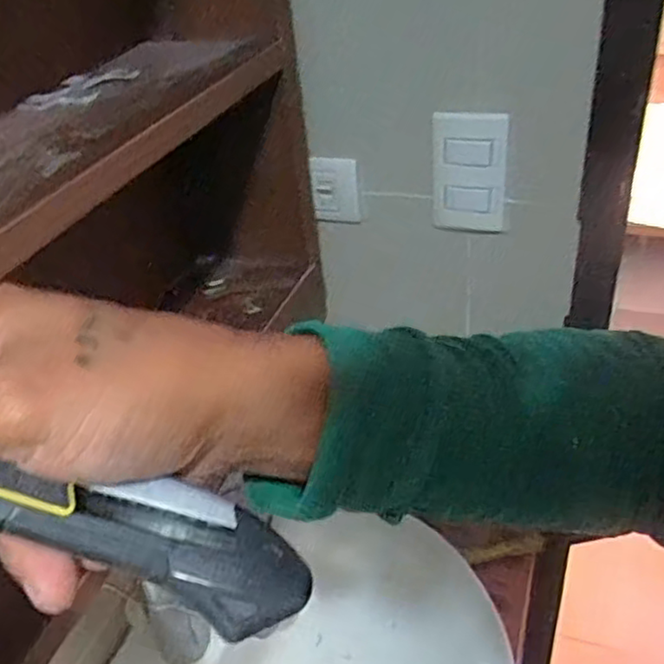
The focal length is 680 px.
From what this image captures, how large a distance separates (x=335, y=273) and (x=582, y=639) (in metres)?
1.05

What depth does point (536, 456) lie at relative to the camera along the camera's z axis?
0.971 feet

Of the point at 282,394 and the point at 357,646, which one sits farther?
the point at 357,646

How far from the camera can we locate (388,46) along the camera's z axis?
99.0 cm

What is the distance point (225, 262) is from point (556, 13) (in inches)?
21.42

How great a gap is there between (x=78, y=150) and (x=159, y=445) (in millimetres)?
241

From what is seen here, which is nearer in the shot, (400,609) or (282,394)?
(282,394)

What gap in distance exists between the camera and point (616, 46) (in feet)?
2.10

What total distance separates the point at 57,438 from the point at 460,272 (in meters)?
0.54

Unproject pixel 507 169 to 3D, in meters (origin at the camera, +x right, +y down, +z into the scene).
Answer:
(0.154, -0.143, 0.600)

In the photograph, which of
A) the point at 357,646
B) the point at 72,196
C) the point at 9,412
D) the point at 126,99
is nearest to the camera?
the point at 9,412

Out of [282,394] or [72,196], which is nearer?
[282,394]

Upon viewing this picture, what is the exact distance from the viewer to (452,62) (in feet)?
3.30

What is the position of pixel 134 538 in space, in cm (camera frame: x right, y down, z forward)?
(-6.3, 6.6, 21.9)

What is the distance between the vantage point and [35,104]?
17.89 inches

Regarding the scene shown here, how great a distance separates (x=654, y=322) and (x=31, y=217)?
1.97 m

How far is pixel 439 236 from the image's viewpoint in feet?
2.19

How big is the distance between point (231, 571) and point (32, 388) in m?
0.08

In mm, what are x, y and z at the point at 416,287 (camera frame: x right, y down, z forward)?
(89, -47, 717)

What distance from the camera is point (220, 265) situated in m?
0.67

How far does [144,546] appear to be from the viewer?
0.22m

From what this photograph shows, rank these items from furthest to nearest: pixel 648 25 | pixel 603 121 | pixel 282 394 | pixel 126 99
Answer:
1. pixel 603 121
2. pixel 648 25
3. pixel 126 99
4. pixel 282 394

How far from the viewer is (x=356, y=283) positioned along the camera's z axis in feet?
2.41
